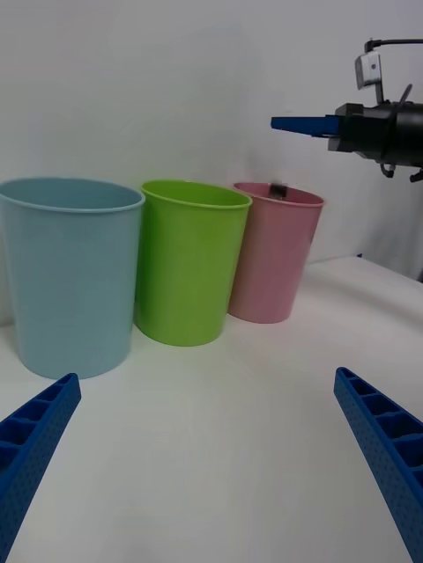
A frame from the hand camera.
### Please report the distance between the lens and point column 367, row 314.
70.4 centimeters

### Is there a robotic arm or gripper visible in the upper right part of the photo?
Yes, part of a robotic arm with a gripper is visible there.

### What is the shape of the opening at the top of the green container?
Round

### Point column 109, row 263 or point column 329, row 10: which one is nearer the camera?
point column 109, row 263

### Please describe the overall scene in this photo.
Three tapered bins, coloured light blue, green and pink, stand in a row on a white surface against a pale wall. Blue gripper fingers appear at the lower left and lower right edges, and part of another robotic arm with a blue tip reaches in from the upper right.

### Does the gap between the lens and the spot @ column 278, row 188 exceed 80 centimeters?
no

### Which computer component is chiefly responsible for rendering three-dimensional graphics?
The graphics processing unit (GPU)

### Camera distance of point column 173, row 226?
45.5 centimeters

